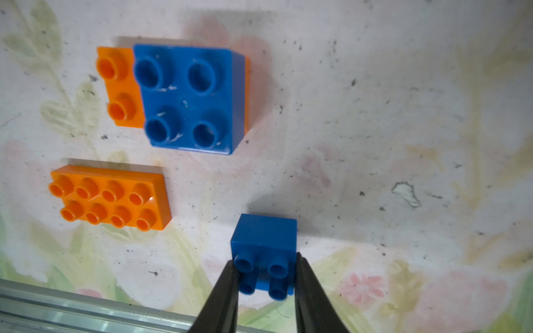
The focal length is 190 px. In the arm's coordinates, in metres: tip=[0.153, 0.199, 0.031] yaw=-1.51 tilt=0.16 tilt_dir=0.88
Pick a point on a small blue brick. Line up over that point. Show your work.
Small blue brick: pixel (264, 231)
Going straight down, the gripper lands at: (265, 269)
Error right in the image ≈ -0.001 m
Error up in the image ≈ 0.018 m
Image right, in the arm's axes = (cos(yaw), sin(yaw)) = (cos(-1.51), sin(-1.51)) = (0.061, -0.998)
Image up, in the arm's axes = (-sin(yaw), cos(yaw)) = (0.998, 0.061)
Move = error right · image right + error up · image up = -0.001 · (0.061, -0.998) + 0.018 · (0.998, 0.061) = (0.018, 0.002) m
New position = tip + move = (0.153, 0.199) + (0.018, 0.002) = (0.171, 0.201) m
Length of the move = √(0.018² + 0.002²) = 0.018 m
Lined up before moving (within 0.02 m)? 0.018 < 0.02, so yes
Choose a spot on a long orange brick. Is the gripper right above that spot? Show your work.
Long orange brick: pixel (111, 198)
Going straight down, the gripper lands at: (265, 269)
Error right in the image ≈ -0.088 m
Error up in the image ≈ 0.026 m
Image right, in the arm's axes = (cos(yaw), sin(yaw)) = (cos(-1.51), sin(-1.51)) = (0.061, -0.998)
Image up, in the arm's axes = (-sin(yaw), cos(yaw)) = (0.998, 0.061)
Move = error right · image right + error up · image up = -0.088 · (0.061, -0.998) + 0.026 · (0.998, 0.061) = (0.021, 0.089) m
New position = tip + move = (0.153, 0.199) + (0.021, 0.089) = (0.174, 0.288) m
Length of the move = √(0.021² + 0.089²) = 0.091 m
Lined up (within 0.02 m)? 0.091 ≥ 0.02, so no
